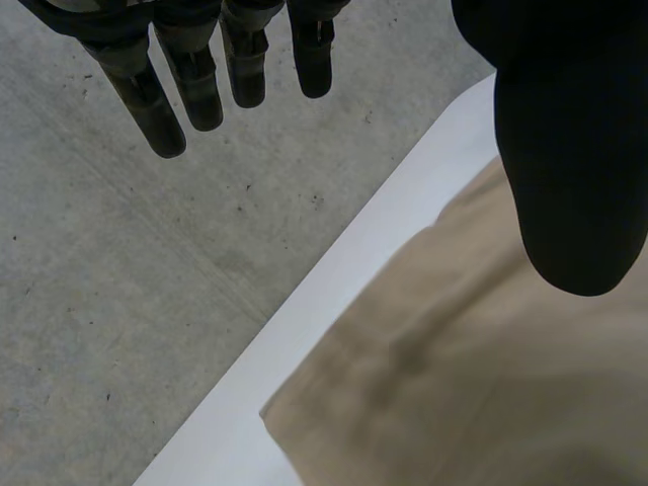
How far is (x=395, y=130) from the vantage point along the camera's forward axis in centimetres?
79.3

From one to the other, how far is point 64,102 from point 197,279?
0.973 feet

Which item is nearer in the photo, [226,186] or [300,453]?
[300,453]

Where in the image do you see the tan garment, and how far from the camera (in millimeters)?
[455, 385], 241 millimeters

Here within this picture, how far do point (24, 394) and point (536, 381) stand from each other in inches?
21.54

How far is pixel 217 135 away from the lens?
24.43 inches

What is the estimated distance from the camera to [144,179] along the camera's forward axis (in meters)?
0.56

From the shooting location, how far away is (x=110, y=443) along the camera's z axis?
1.649 ft

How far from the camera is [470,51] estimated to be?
93.5 centimetres

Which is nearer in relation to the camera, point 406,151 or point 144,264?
point 144,264

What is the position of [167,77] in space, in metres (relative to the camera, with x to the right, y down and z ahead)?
(-0.236, -0.254, 0.592)

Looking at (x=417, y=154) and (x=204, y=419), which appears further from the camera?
(x=417, y=154)

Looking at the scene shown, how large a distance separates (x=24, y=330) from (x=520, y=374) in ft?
1.77

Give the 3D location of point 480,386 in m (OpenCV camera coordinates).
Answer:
(0.090, 0.081, 0.228)

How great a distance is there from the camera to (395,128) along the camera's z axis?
2.606 ft

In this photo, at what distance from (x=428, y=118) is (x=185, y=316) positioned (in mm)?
623

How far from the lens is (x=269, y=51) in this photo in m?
0.68

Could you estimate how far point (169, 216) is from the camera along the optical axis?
572mm
